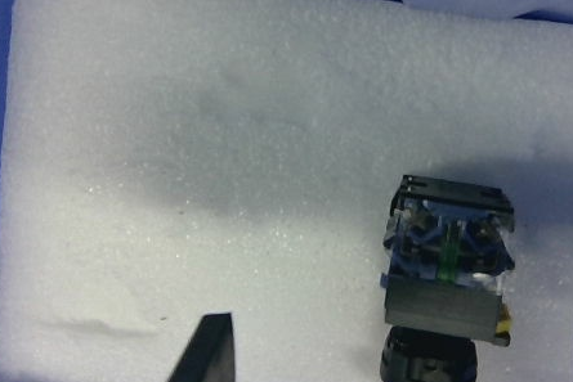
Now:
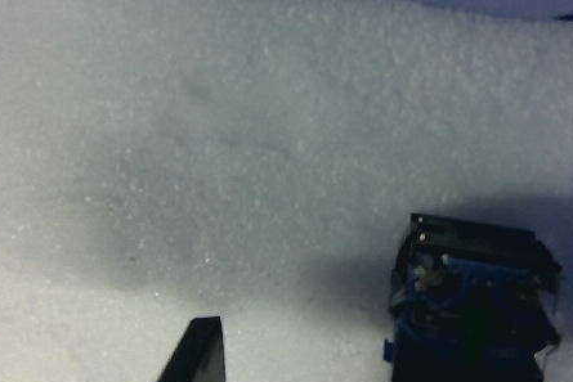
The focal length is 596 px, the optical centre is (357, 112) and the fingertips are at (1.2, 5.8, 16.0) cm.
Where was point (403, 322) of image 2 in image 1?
[394, 253]
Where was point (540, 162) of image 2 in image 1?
[505, 133]
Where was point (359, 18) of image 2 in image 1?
[361, 19]
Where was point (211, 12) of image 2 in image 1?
[243, 15]
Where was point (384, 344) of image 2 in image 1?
[381, 276]
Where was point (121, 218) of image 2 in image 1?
[172, 179]
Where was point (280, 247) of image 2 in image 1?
[298, 202]
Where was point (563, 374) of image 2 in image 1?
[517, 293]
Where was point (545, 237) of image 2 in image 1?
[510, 192]
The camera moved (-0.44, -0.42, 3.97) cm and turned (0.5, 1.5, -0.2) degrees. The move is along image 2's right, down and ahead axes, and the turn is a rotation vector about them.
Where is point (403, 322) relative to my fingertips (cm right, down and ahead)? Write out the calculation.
Match in image 1: (394, 253)
Lens distortion: small
Without the rotation = (394, 253) rotated by (-0.5, -1.5, 0.2) degrees = (378, 258)
Disparity in y = 258 - 322 = -64 px
Pixels from centre = 258 - 112 = 146 px
Depth = (focal length * move down - pixels from centre * move ahead) / disparity = (596 * (-0.42) - 146 * 3.97) / (-64) = (-250.32 - 579.62) / (-64) = -829.94 / (-64) = 13.0 cm
Right of the camera = (x - centre x) * depth / focal length = (403 - 357) * 13.0 / 596 = 1.0 cm
Down from the camera = (y - centre y) * depth / focal length = (322 - 112) * 13.0 / 596 = 4.6 cm
Offset = (right, down, depth) - fingertips = (1.0, 4.6, 13.0) - (1.2, 5.8, 16.0) = (-0.2, -1.2, -3.0) cm
Is that point where the fingertips would close? maybe
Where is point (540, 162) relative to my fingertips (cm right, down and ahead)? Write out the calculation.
Match in image 1: (505, 133)
Lens distortion: small
Without the rotation = (505, 133) rotated by (-0.5, -1.5, 0.2) degrees = (489, 139)
Disparity in x = 489 - 540 = -51 px
Pixels from centre = 489 - 357 = 132 px
Depth = (focal length * move right - pixels from centre * move ahead) / disparity = (596 * (-0.44) - 132 * 3.97) / (-51) = (-262.24 - 524.04) / (-51) = -786.28 / (-51) = 15.4 cm
Right of the camera = (x - centre x) * depth / focal length = (540 - 357) * 15.4 / 596 = 4.7 cm
Down from the camera = (y - centre y) * depth / focal length = (162 - 112) * 15.4 / 596 = 1.3 cm
Offset = (right, down, depth) - fingertips = (4.7, 1.3, 15.4) - (1.2, 5.8, 16.0) = (3.5, -4.5, -0.6) cm
Is that point where the fingertips would close? no
